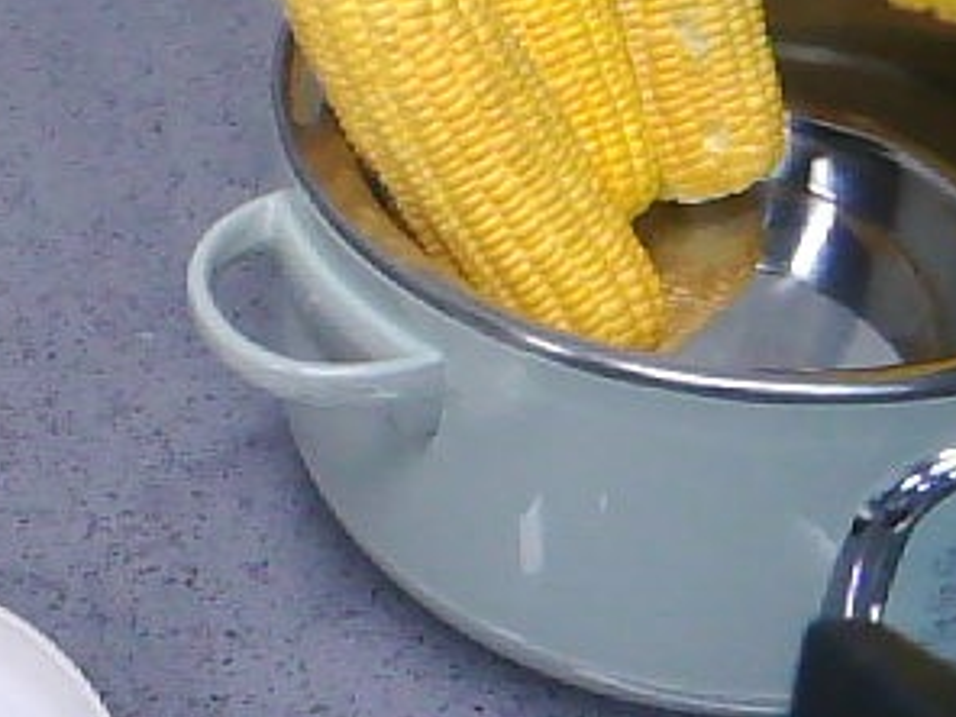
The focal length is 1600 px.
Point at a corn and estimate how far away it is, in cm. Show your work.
Pixel: (437, 95)
Edges: (340, 116), (497, 20)
Size in the image = sqrt((497 - 340)^2 + (116 - 20)^2) = 184 px
Real size: about 4.4 cm
Depth = focal length * real size / size in the image = 1600 * 4.4 / 184 = 38.3 cm
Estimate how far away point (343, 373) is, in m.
0.35
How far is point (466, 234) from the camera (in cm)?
39.9
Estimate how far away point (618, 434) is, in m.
0.34
